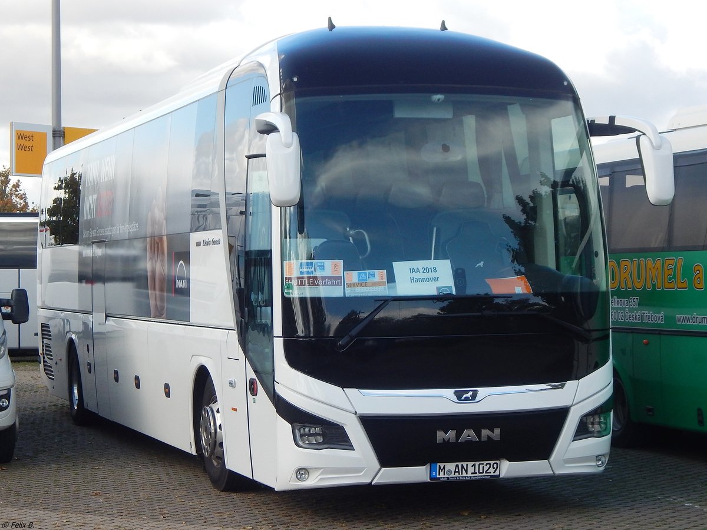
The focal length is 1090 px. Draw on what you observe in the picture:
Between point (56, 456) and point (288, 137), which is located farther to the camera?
point (56, 456)

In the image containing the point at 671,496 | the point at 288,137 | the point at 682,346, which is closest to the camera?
the point at 288,137

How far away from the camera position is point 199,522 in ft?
27.3

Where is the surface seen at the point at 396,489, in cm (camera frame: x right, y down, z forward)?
(38, 197, 960)

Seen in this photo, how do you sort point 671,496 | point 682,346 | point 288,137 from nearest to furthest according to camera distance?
point 288,137, point 671,496, point 682,346

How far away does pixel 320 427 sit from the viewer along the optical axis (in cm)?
762

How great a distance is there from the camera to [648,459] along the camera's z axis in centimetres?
1153

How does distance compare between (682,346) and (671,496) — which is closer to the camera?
(671,496)

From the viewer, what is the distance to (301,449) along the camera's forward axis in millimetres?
7633

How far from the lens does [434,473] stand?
784cm

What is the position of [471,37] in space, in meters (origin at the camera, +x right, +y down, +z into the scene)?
(0.97, -1.87, 8.99)

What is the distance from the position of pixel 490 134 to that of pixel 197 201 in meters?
3.10

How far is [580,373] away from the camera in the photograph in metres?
8.12

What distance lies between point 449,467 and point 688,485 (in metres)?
3.14

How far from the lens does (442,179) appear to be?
8.02 m

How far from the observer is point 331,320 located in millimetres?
7668

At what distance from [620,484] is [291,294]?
398 centimetres

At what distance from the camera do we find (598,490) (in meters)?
9.52

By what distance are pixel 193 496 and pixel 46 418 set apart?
7.45m

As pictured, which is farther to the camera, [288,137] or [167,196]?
[167,196]

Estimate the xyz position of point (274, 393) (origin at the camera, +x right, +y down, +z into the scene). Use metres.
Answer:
(-0.57, 0.93, 7.88)

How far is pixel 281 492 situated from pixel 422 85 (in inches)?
149

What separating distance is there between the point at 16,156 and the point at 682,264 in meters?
19.6
